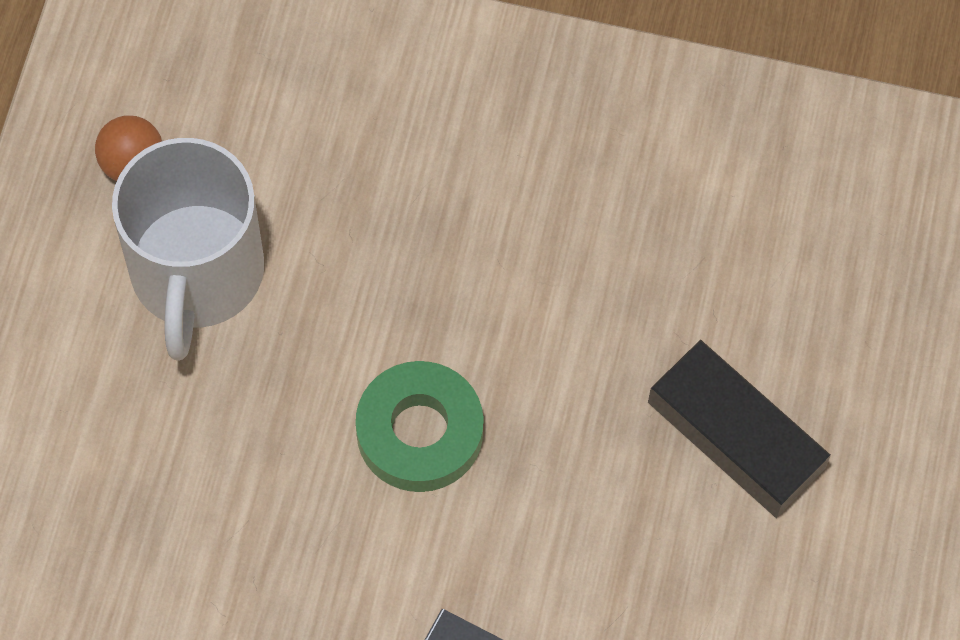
1. what is distance of the block located at (738, 428) to the camera
A: 0.7 meters
B: 6.2 meters
C: 1.5 meters
D: 3.1 meters
C
2. does the camera sit more than 4 meters from the spot at pixel (400, 242)
A: Yes
B: No
B
3. What distance is there between the spot at pixel (679, 620) and the block located at (738, 428)?
A: 0.1 meters
B: 0.3 meters
C: 0.4 meters
D: 0.2 meters
A
